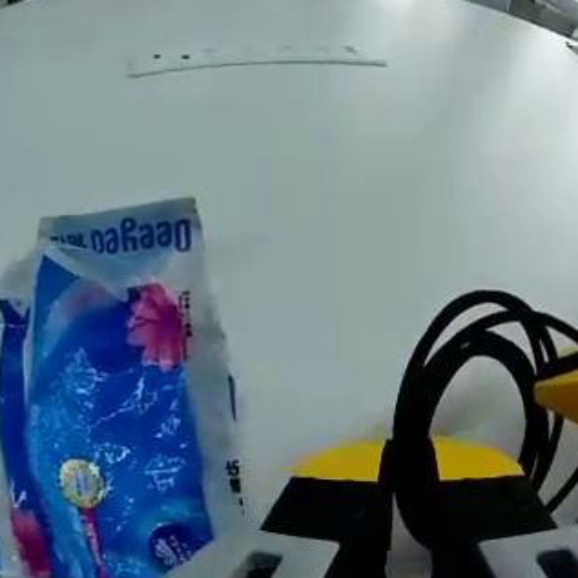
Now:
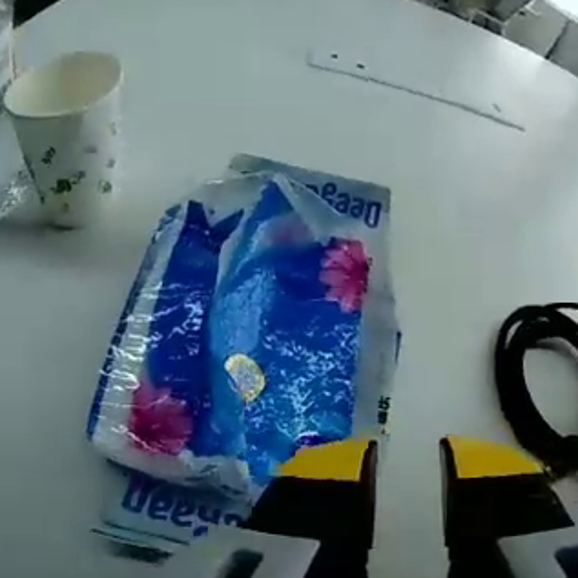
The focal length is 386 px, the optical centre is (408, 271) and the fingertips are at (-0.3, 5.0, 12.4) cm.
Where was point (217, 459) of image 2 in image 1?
out of view
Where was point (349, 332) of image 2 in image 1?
[173, 395]
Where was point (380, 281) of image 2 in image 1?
[204, 316]
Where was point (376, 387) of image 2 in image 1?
[221, 451]
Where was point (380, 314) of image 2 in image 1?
[212, 357]
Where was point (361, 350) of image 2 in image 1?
[196, 411]
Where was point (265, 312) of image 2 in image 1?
[83, 401]
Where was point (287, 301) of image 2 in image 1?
[103, 380]
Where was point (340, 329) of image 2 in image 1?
[164, 393]
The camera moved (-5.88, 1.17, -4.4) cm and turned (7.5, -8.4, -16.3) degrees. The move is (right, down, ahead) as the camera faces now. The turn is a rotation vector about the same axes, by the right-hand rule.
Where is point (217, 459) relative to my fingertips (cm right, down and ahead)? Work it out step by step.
Same point in image 1: out of view, so can't triangulate
Depth ≈ 9.9 cm
Right of the camera ≈ -5.9 cm
Down from the camera ≈ 5.9 cm
Offset = (right, down, depth) − fingertips = (-5.9, 5.9, 9.9) − (-0.3, 5.0, 12.4) = (-5.6, 0.9, -2.5) cm
If I closed now, would that point be between the fingertips? no
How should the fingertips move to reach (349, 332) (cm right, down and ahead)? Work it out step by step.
Same point in image 1: (173, 395)
Lens distortion: too large to triangulate
Depth ≈ 18.0 cm
Right of the camera = (x − centre x) × depth / focal length = (349 − 408) × 18.0 / 386 = -2.8 cm
Down from the camera = (y − centre y) × depth / focal length = (332 − 271) × 18.0 / 386 = 2.8 cm
Offset = (right, down, depth) − fingertips = (-2.8, 2.8, 18.0) − (-0.3, 5.0, 12.4) = (-2.5, -2.2, 5.6) cm
If I closed now, would that point be between the fingertips? no
